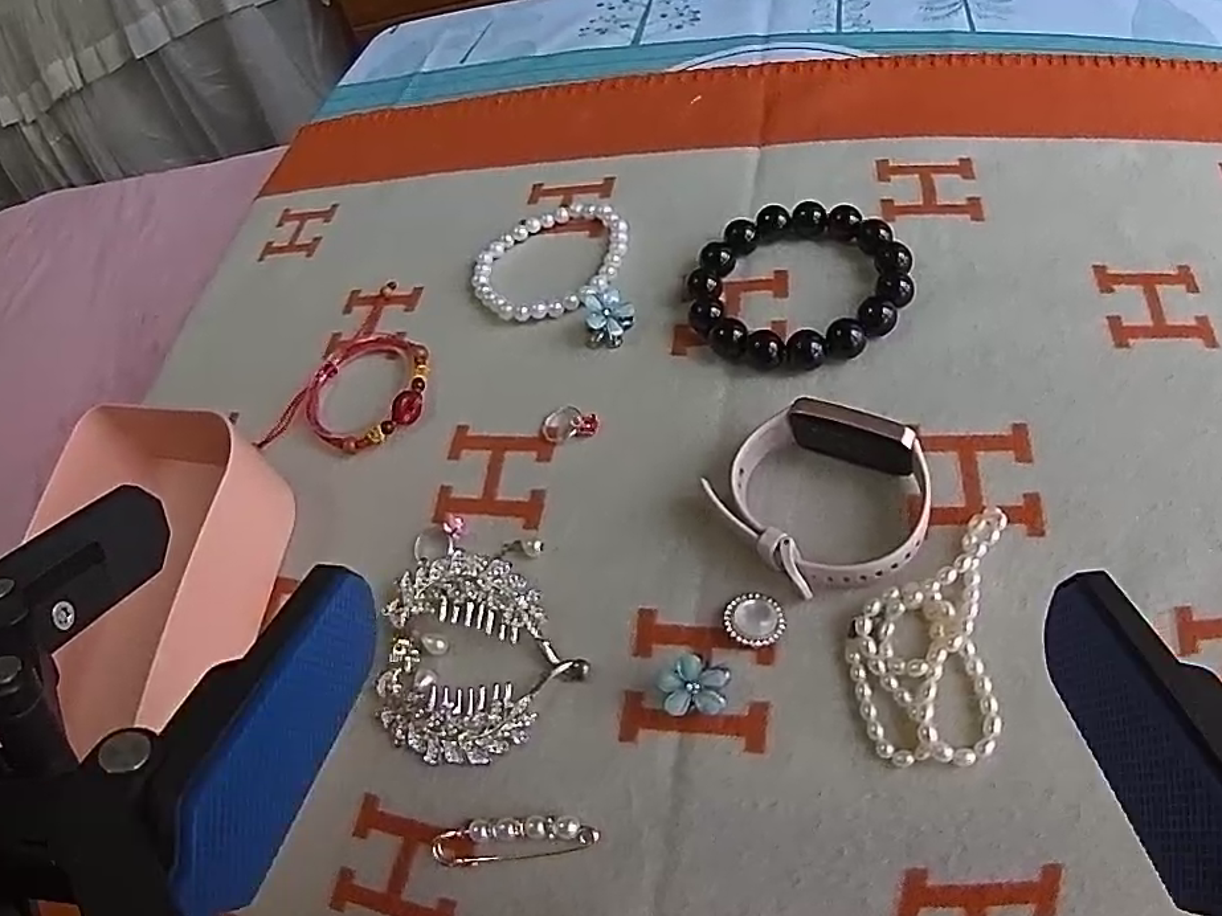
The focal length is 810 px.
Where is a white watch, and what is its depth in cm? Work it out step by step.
Pixel: (824, 429)
Endpoints: (767, 560), (905, 425)
Apparent size = √((905 - 767)² + (560 - 425)²) = 193 px
True size ≈ 6.1 cm
Distance from the camera = focal length × true size / apparent size = 810 × 6.1 / 193 = 25.6 cm
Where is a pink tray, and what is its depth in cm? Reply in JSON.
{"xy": [199, 614], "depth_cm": 24.1}
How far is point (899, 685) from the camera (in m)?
0.225
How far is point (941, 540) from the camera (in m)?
0.253
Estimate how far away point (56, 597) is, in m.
0.098
